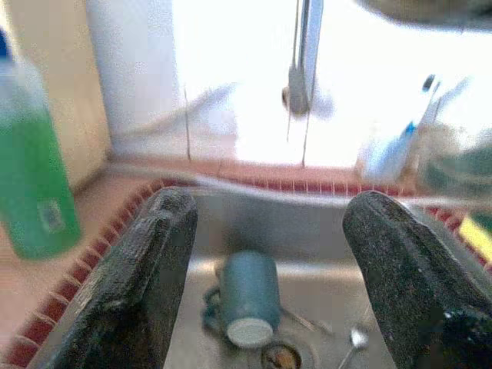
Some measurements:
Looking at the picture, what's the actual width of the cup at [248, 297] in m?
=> Approx. 0.09 m.
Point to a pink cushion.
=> Can't see any pink cushion.
